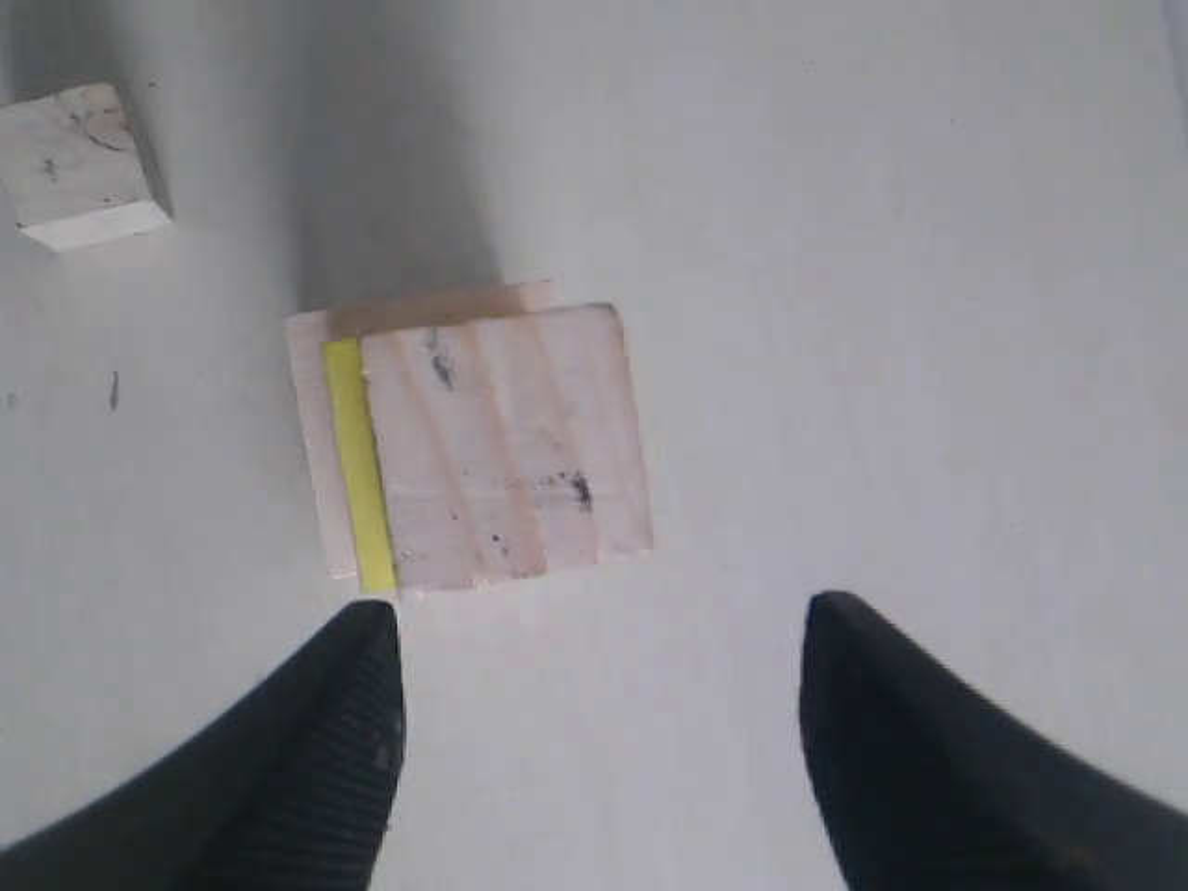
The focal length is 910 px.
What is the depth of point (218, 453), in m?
0.35
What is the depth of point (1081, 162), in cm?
44.6
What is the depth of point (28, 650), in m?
0.33
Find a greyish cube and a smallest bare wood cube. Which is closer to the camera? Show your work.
Greyish cube: pixel (505, 446), depth ≈ 17.8 cm
Smallest bare wood cube: pixel (77, 164), depth ≈ 30.7 cm
Comparison: 17.8 < 30.7
Closer: greyish cube
